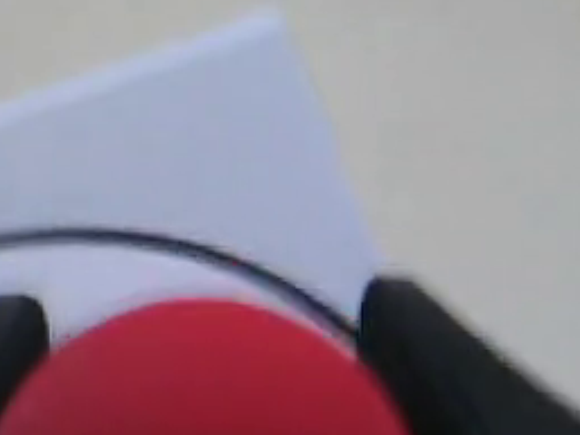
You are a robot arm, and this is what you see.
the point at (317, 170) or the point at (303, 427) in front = the point at (303, 427)
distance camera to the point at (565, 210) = 0.157 meters
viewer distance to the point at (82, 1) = 0.164 meters
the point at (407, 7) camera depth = 0.167 meters
